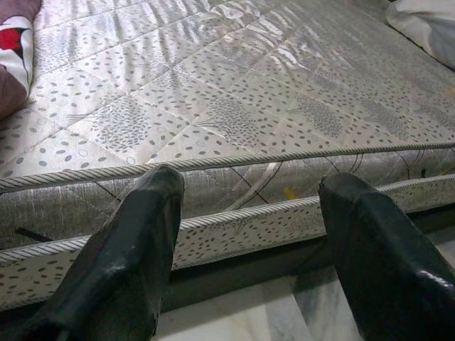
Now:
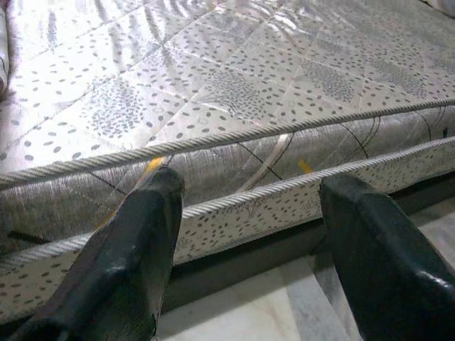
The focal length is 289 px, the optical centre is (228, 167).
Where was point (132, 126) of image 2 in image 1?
[137, 143]
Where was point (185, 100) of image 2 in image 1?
[187, 123]
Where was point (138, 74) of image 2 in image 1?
[147, 94]
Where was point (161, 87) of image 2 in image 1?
[166, 108]
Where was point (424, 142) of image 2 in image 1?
[403, 180]
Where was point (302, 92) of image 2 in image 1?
[294, 125]
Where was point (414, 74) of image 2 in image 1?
[399, 117]
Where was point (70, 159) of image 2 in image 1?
[79, 168]
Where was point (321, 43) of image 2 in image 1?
[318, 79]
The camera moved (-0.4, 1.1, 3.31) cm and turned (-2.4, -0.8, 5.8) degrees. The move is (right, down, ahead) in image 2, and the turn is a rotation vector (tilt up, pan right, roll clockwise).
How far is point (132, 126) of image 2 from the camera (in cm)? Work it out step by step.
Match in image 1: (137, 143)
Lens distortion: small
Corrected for the turn = (137, 143) rotated by (2.4, 0.8, -5.8) degrees = (139, 140)
Parallax in y = 140 − 126 = 14 px
Pixels from centre = 140 − 167 = -27 px
Depth = (focal length × move down − pixels from centre × move ahead) / parallax = (289 × 1.1 − (-27) × 3.31) / 14 = (317.9 − (-89.37)) / 14 = 407.27 / 14 = 29.1 cm
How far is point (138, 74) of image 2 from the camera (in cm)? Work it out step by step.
Match in image 1: (147, 94)
Lens distortion: small
Corrected for the turn = (147, 94) rotated by (2.4, 0.8, -5.8) degrees = (143, 90)
Parallax in y = 90 − 74 = 16 px
Pixels from centre = 90 − 167 = -77 px
Depth = (focal length × move down − pixels from centre × move ahead) / parallax = (289 × 1.1 − (-77) × 3.31) / 16 = (317.9 − (-254.87)) / 16 = 572.77 / 16 = 35.8 cm
